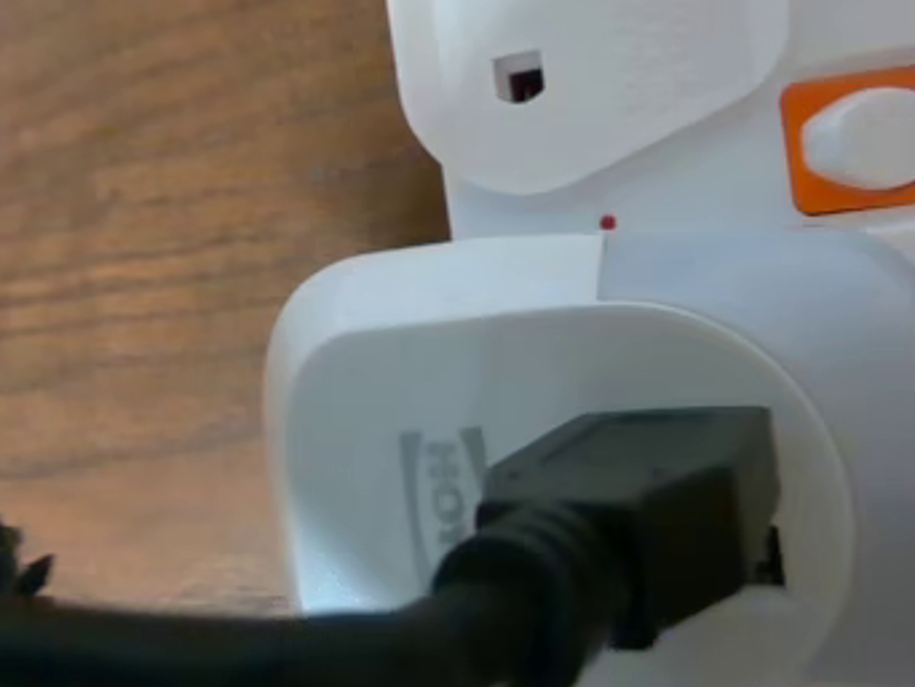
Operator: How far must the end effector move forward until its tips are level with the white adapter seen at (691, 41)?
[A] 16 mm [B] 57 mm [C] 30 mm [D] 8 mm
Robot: [C] 30 mm
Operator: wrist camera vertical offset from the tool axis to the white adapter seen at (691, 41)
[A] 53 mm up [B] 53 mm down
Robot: [A] 53 mm up
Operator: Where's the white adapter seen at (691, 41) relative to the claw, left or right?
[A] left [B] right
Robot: [B] right
